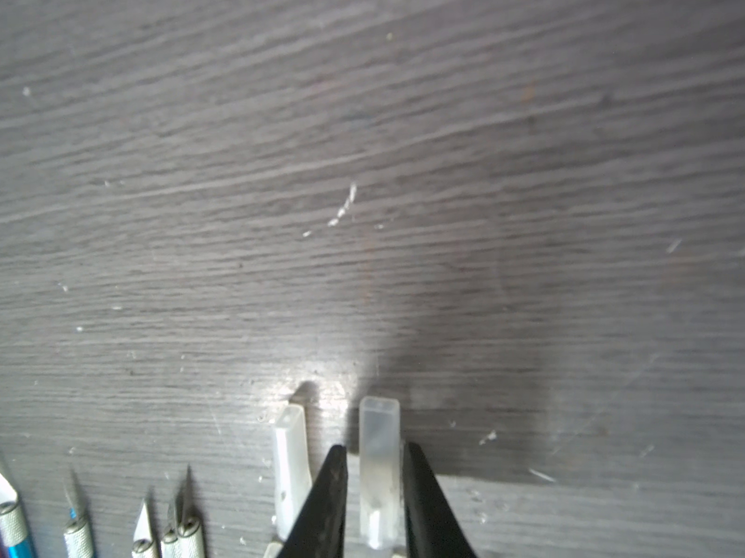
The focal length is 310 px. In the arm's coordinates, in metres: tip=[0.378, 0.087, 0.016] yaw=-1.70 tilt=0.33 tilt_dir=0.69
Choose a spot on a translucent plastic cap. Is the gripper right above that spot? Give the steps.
Translucent plastic cap: at (378, 423)
Going straight down, the gripper lands at: (384, 457)
Gap right in the image ≈ -0.001 m
Gap up in the image ≈ 0.011 m
Image right, in the arm's axes = (cos(yaw), sin(yaw)) = (cos(-1.70), sin(-1.70)) = (-0.129, -0.992)
Image up, in the arm's axes = (-sin(yaw), cos(yaw)) = (0.992, -0.129)
Move = gap right · image right + gap up · image up = -0.001 · (-0.129, -0.992) + 0.011 · (0.992, -0.129) = (0.011, 0.000) m
Target = tip + move = (0.378, 0.087) + (0.011, 0.000) = (0.389, 0.087) m
Distance to move = √(0.011² + 0.000²) = 0.011 m
Lined up (within 0.02 m)? 0.011 < 0.02, so yes
